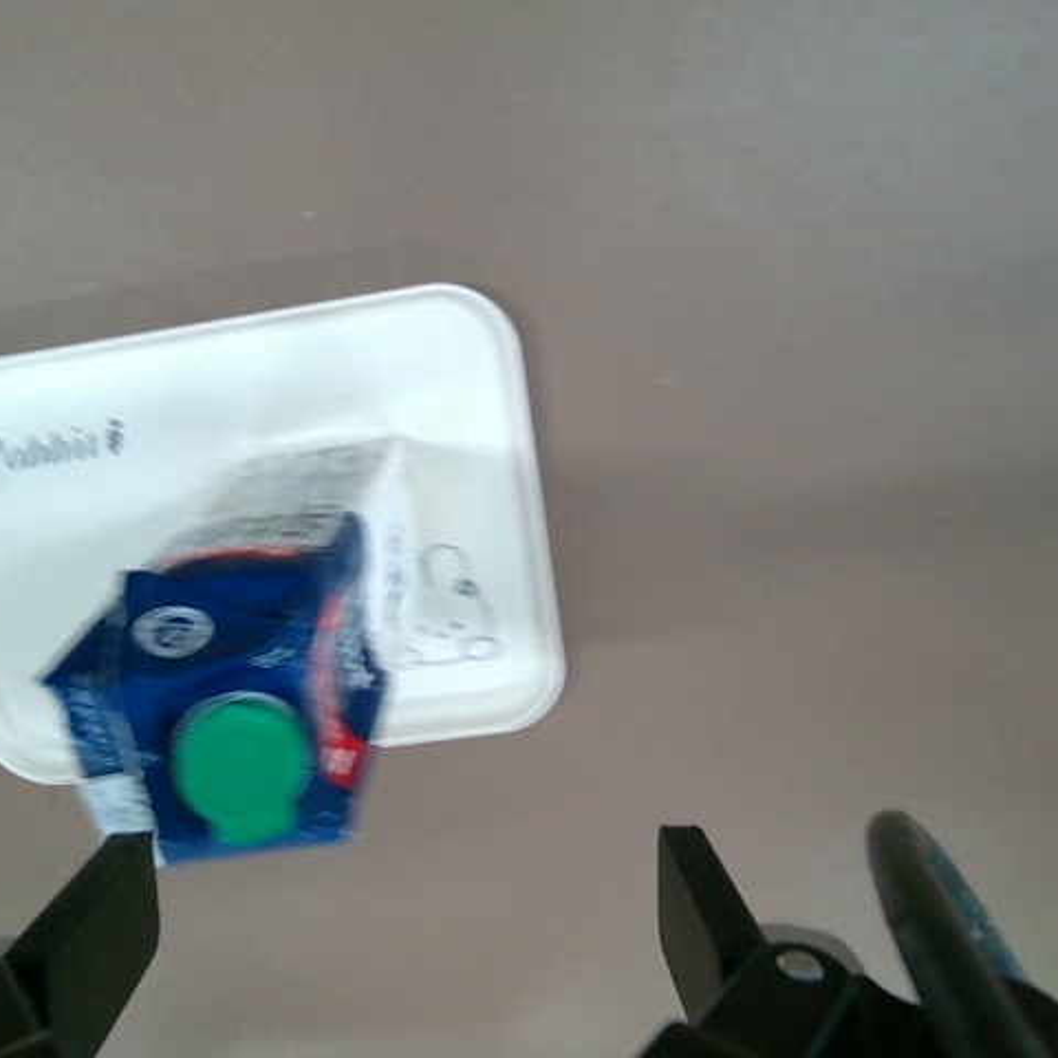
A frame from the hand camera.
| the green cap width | 3.4 centimetres. |
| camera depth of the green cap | 21.1 centimetres. |
